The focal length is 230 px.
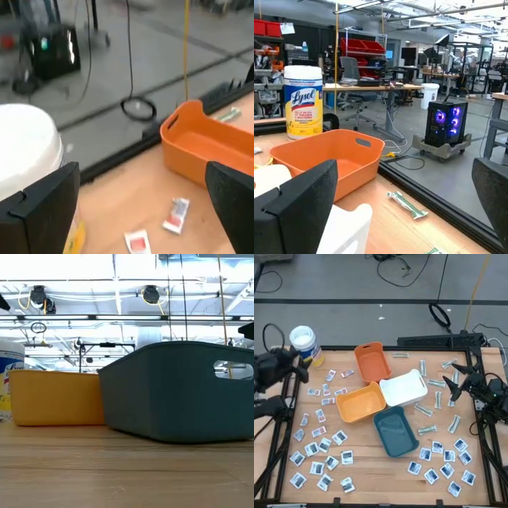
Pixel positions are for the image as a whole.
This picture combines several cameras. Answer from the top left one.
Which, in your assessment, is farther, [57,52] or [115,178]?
[57,52]

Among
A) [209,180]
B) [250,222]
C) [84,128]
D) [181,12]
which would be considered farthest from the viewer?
[181,12]

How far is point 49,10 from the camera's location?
2364 mm

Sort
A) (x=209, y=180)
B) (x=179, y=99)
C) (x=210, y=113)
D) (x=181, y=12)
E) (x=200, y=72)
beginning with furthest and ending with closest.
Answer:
1. (x=181, y=12)
2. (x=200, y=72)
3. (x=179, y=99)
4. (x=210, y=113)
5. (x=209, y=180)

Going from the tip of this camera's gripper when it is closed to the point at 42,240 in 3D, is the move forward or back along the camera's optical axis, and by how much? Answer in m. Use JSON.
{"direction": "back", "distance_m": 0.042}

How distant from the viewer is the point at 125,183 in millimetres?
399

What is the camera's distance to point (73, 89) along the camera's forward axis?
2.325 metres

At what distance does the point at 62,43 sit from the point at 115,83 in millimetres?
675

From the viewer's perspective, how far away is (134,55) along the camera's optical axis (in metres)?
2.971

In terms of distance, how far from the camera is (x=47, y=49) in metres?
2.236

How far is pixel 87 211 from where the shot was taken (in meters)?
0.357

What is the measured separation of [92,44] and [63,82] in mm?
1044

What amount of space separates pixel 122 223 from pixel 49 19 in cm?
254.5

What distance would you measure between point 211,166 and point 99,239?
27.6cm

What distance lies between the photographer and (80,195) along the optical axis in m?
0.379

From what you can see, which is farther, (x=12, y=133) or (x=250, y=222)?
(x=12, y=133)

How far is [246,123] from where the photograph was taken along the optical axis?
52.7cm

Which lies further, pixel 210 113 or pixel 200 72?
pixel 200 72

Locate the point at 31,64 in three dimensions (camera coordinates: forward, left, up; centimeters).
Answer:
(231.0, 97.5, 64.0)

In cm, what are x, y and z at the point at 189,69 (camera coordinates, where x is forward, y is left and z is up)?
(275.1, -74.1, 68.6)

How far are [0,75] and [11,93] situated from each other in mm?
425

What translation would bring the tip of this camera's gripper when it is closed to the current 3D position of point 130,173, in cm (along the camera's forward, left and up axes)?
(30.6, 0.2, -6.4)

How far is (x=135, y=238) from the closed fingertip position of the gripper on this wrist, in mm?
256

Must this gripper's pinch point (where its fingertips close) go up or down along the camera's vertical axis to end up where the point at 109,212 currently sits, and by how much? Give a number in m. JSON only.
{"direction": "down", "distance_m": 0.115}

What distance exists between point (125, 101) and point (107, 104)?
173mm

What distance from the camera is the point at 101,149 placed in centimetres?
169.1

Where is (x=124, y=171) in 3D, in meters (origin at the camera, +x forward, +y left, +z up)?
(0.418, 0.005, -0.082)
